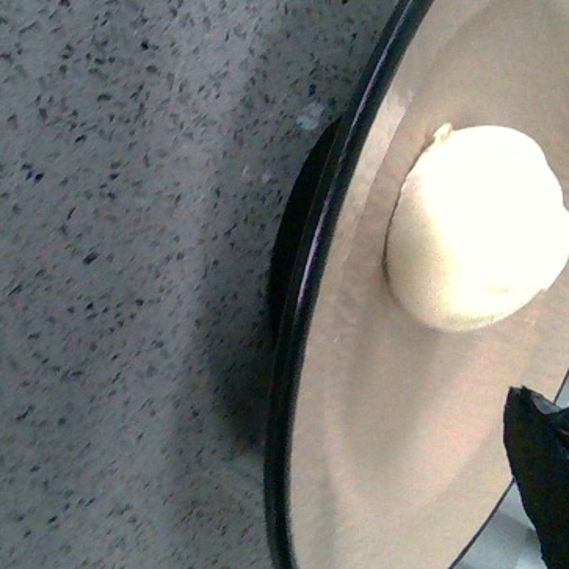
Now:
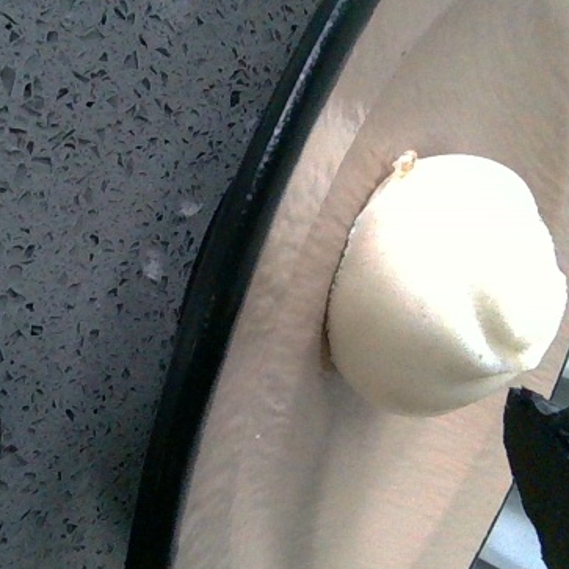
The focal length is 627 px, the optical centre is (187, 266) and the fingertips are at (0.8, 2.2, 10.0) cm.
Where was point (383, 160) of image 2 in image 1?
[426, 132]
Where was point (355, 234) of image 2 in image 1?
[405, 188]
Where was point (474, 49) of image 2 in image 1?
[497, 44]
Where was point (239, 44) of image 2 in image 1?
[315, 49]
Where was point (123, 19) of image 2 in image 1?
[237, 36]
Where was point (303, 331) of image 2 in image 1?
[368, 261]
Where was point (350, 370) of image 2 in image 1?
[403, 294]
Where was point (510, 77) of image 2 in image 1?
[528, 64]
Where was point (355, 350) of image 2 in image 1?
[406, 279]
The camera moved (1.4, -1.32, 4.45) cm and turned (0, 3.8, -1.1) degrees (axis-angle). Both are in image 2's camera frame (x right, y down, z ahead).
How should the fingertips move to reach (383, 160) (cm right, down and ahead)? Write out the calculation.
Same point in image 1: (426, 132)
Lens distortion: small
With the camera's turn undone = (426, 132) rotated by (0, -3.8, 1.1) degrees = (382, 139)
Parallax in y = 139 - 160 = -21 px
Pixels from centre = 139 - 266 = -127 px
Depth = (focal length × move down - pixels from centre × move ahead) / parallax = (627 × (-1.32) - (-127) × 4.45) / (-21) = (-827.64 - (-565.15)) / (-21) = -262.49 / (-21) = 12.5 cm
Right of the camera = (x - centre x) × depth / focal length = (383 - 187) × 12.5 / 627 = 3.9 cm
Down from the camera = (y - centre y) × depth / focal length = (160 - 266) × 12.5 / 627 = -2.1 cm
Offset = (right, down, depth) - fingertips = (3.9, -2.1, 12.5) - (0.8, 2.2, 10.0) = (3.1, -4.3, 2.5) cm
If I closed now, would that point be between the fingertips? no
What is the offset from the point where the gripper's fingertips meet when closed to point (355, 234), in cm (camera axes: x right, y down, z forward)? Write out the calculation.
Same point in image 1: (405, 188)
Lens distortion: small
With the camera's turn undone = (405, 188) rotated by (0, -3.8, 1.1) degrees = (361, 193)
Parallax in y = 193 - 234 = -41 px
Pixels from centre = 193 - 266 = -73 px
Depth = (focal length × move down - pixels from centre × move ahead) / parallax = (627 × (-1.32) - (-73) × 4.45) / (-41) = (-827.64 - (-324.85)) / (-41) = -502.79 / (-41) = 12.3 cm
Right of the camera = (x - centre x) × depth / focal length = (355 - 187) × 12.3 / 627 = 3.3 cm
Down from the camera = (y - centre y) × depth / focal length = (234 - 266) × 12.3 / 627 = -0.6 cm
Offset = (right, down, depth) - fingertips = (3.3, -0.6, 12.3) - (0.8, 2.2, 10.0) = (2.5, -2.8, 2.3) cm
If I closed now, would that point be between the fingertips? no
